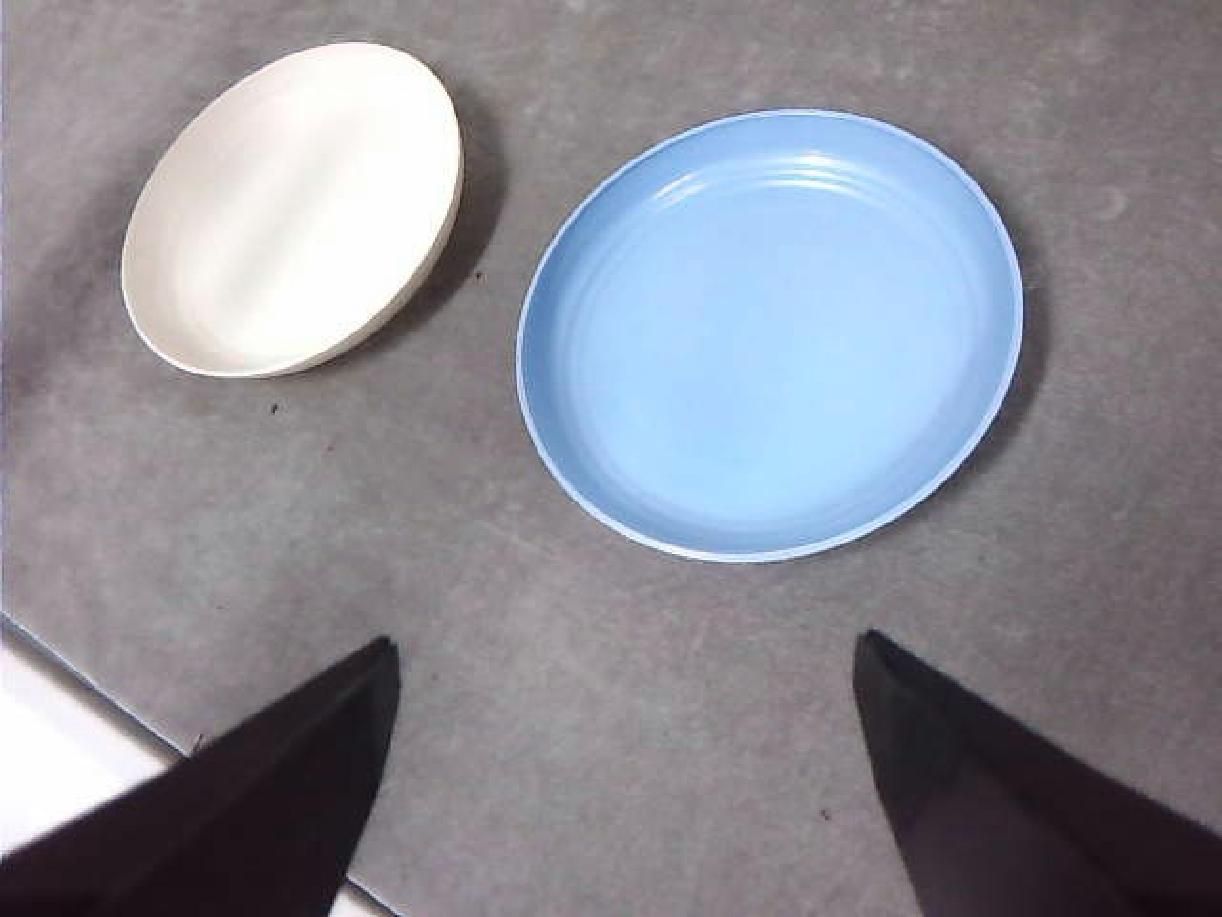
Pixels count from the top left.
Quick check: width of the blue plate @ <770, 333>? 0.196 m.
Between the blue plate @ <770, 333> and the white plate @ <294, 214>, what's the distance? 0.271 m.
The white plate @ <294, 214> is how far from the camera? 0.464 m.
